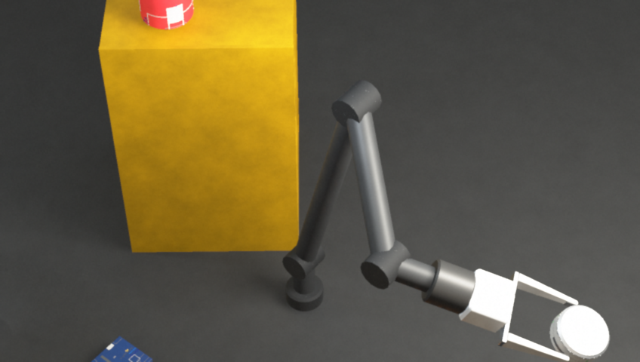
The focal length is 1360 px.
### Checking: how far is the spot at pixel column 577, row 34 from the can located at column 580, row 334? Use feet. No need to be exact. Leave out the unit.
4

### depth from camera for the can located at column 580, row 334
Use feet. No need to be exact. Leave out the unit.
7

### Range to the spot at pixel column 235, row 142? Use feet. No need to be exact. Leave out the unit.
8

